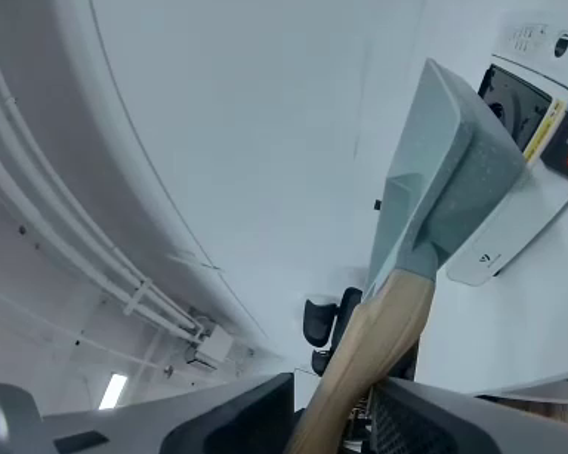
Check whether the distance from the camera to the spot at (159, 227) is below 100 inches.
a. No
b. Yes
b.
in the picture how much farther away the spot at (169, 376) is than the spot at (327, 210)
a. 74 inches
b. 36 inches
a.
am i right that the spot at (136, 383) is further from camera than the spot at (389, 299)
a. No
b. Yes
b.
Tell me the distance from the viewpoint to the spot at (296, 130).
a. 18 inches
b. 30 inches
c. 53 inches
b.
